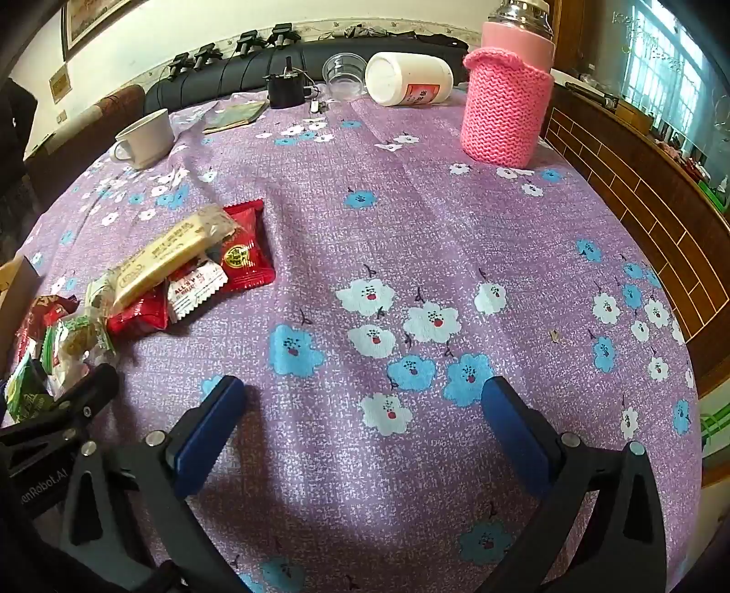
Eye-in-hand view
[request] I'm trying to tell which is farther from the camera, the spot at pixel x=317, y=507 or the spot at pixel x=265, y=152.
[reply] The spot at pixel x=265, y=152.
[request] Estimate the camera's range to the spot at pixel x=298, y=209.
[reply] ~180 mm.
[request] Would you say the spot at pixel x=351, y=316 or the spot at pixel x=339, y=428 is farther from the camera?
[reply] The spot at pixel x=351, y=316.
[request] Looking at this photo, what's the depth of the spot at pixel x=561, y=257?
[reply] ~153 mm.
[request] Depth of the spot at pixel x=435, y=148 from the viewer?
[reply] ~240 mm.
